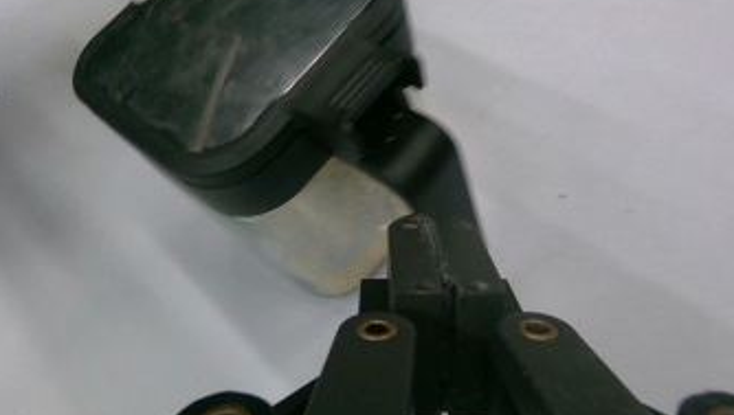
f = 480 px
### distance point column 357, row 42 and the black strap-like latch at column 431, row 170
3.2 centimetres

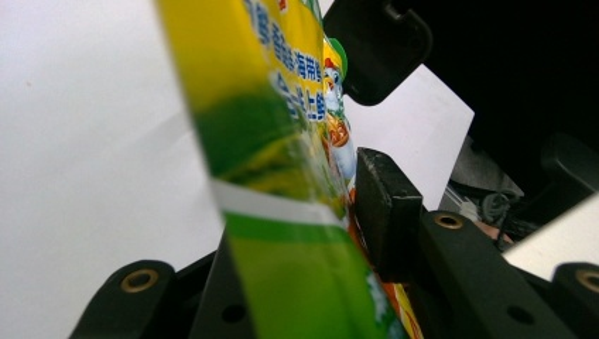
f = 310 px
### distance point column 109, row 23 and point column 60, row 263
21.7 centimetres

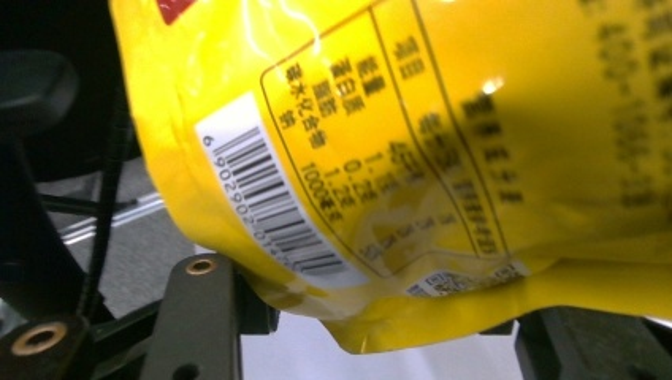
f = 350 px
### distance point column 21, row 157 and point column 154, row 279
91.0 centimetres

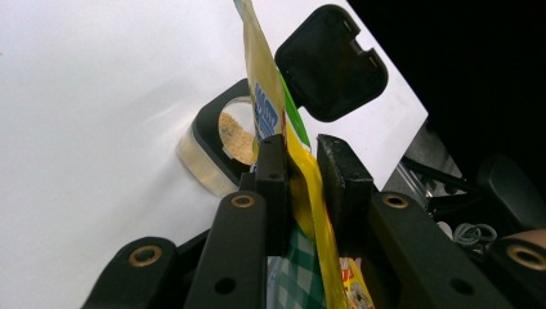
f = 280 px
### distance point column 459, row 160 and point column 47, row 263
163.2 centimetres

